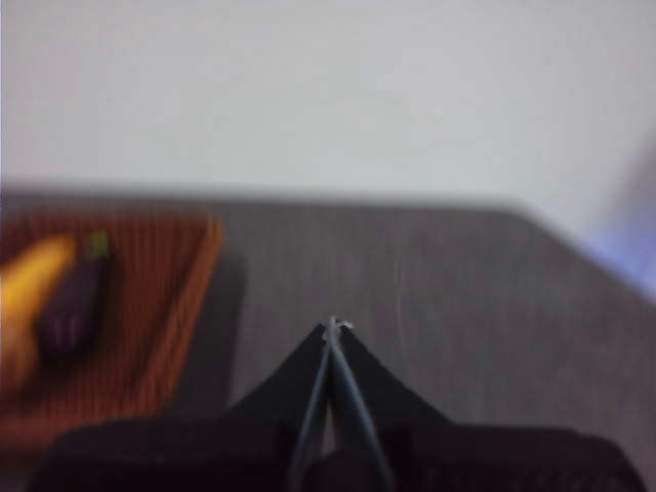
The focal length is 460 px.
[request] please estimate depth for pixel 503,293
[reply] 49.8 cm
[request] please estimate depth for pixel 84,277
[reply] 36.8 cm
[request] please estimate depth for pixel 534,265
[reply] 57.4 cm
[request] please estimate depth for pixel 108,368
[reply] 33.1 cm
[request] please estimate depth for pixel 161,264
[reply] 45.6 cm
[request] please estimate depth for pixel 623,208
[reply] 80.5 cm
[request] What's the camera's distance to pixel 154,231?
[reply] 44.7 cm
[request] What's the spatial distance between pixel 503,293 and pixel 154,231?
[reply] 36.5 cm
